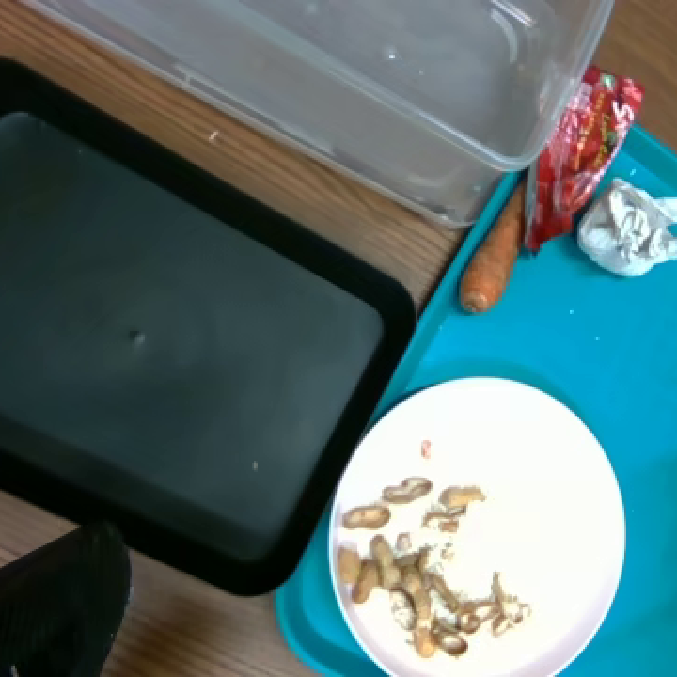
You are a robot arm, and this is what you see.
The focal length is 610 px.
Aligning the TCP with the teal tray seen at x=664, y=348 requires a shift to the right.
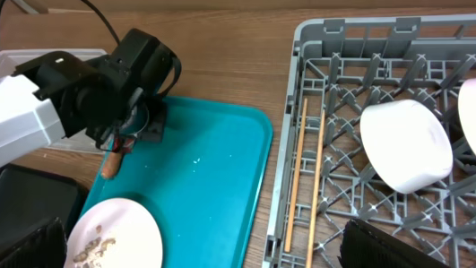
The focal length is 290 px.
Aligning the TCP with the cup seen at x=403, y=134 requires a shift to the right.
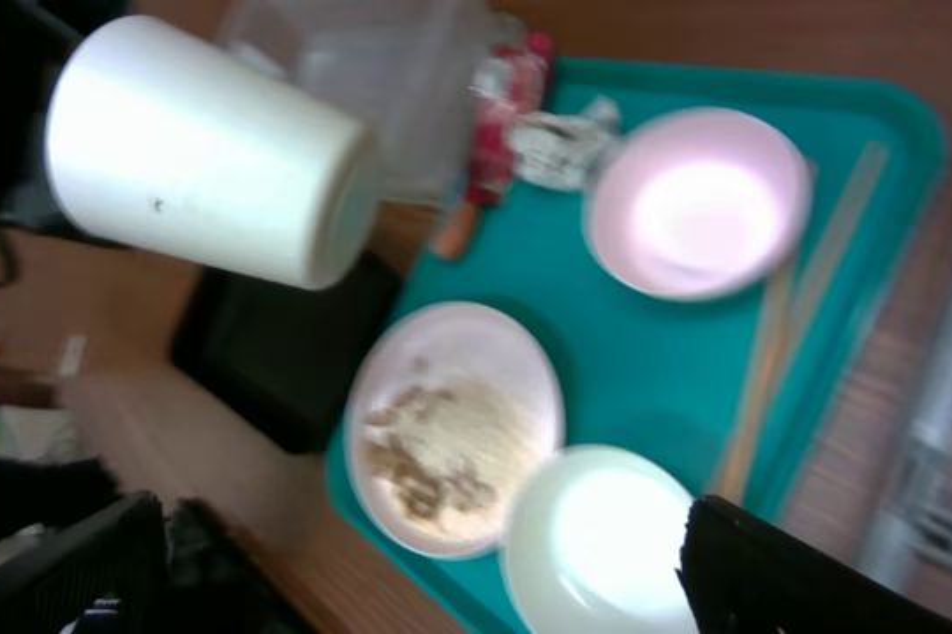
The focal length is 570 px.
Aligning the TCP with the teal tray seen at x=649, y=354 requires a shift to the right.
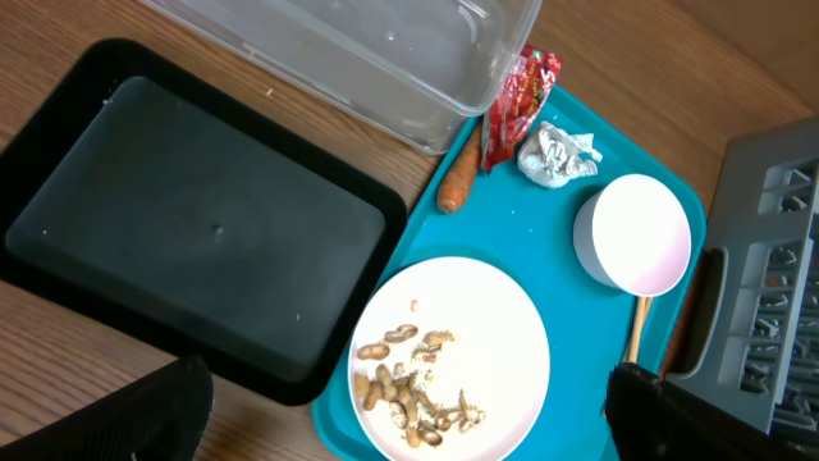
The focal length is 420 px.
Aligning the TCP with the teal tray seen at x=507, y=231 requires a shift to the right.
